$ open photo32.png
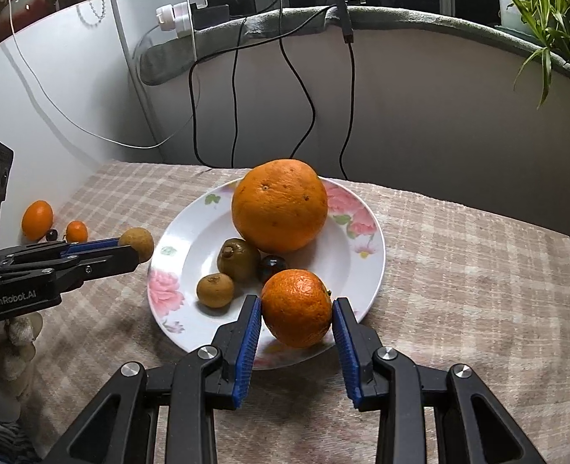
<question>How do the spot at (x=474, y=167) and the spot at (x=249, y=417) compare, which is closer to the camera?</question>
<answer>the spot at (x=249, y=417)</answer>
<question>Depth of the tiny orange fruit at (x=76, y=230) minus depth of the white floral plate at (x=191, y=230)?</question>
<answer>1.6 inches</answer>
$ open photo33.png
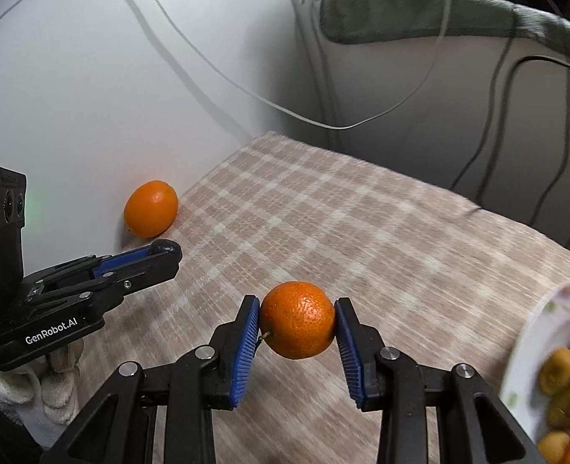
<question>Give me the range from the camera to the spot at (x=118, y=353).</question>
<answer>7.7 inches</answer>
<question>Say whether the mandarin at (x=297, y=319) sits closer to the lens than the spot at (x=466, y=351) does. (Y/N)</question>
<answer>Y</answer>
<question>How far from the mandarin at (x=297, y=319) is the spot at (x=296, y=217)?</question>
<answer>6.1 inches</answer>
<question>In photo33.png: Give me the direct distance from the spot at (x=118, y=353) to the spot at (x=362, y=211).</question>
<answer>10.8 inches</answer>
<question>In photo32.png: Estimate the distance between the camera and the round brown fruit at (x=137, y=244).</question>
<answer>6.4 inches</answer>
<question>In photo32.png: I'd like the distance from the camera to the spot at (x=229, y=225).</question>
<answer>9.1 inches</answer>
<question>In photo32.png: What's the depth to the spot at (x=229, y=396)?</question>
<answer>2.5 inches</answer>
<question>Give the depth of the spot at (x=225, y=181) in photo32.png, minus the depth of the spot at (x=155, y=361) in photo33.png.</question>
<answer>5.0 inches</answer>
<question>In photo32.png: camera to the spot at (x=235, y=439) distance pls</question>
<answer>4.6 inches</answer>
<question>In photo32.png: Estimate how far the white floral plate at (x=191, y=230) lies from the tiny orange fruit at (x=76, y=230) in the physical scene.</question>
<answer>7.8 inches</answer>
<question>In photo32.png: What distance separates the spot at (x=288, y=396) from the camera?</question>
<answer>5.3 inches</answer>
